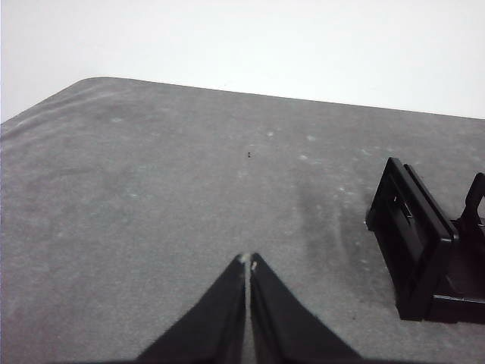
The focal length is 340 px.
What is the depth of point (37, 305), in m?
0.242
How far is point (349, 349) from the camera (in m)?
0.070
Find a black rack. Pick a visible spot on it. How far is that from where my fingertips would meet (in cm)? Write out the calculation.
Where the fingertips would meet: at (250, 265), depth ~ 12.3 cm
Black rack: at (433, 253), depth ~ 22.7 cm
Forward = object depth - fingertip depth = 22.7 - 12.3 = 10.4 cm
Right of the fingertips ~ 12.0 cm
Down from the fingertips ~ 1.7 cm
Distance = sqrt(forward**2 + right**2 + down**2) = sqrt(10.4**2 + 12.0**2 + 1.7**2) = 16.0 cm
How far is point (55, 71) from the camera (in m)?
0.698
